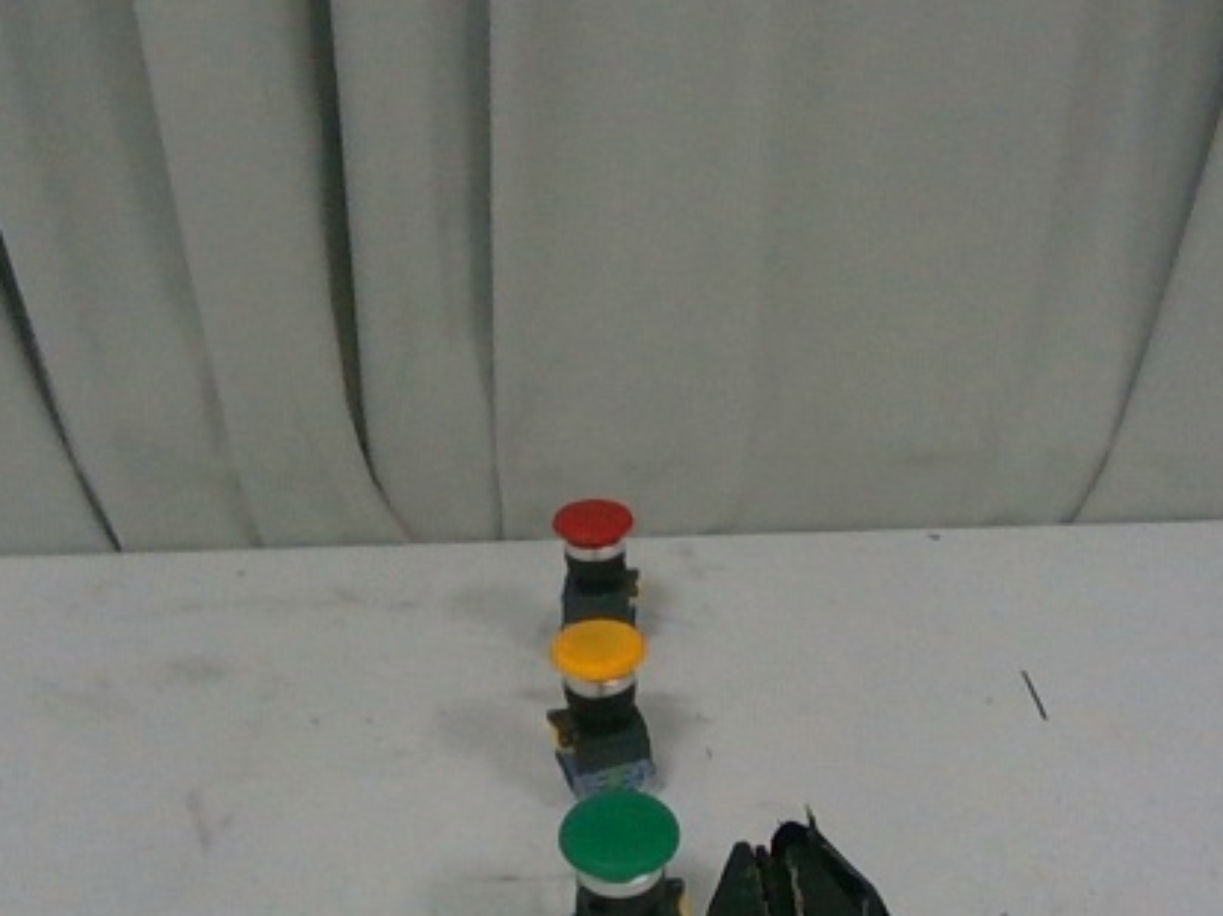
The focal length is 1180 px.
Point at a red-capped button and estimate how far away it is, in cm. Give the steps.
Pixel: (589, 521)
Edge pixels: (553, 524), (630, 524)
Size in the image = 630 - 553 = 77 px
Physical size: about 3.6 cm
Depth = focal length * physical size / size in the image = 1180 * 3.6 / 77 = 55.2 cm
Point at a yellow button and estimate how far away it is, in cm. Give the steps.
Pixel: (598, 648)
Edge pixels: (553, 650), (642, 650)
Size in the image = 642 - 553 = 89 px
Physical size: about 3.4 cm
Depth = focal length * physical size / size in the image = 1180 * 3.4 / 89 = 45.1 cm
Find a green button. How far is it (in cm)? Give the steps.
Pixel: (615, 837)
Edge pixels: (559, 836), (677, 836)
Size in the image = 677 - 559 = 118 px
Physical size: about 3.6 cm
Depth = focal length * physical size / size in the image = 1180 * 3.6 / 118 = 36.0 cm
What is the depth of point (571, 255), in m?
0.57
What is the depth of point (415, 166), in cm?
54.5
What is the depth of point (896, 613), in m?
0.61
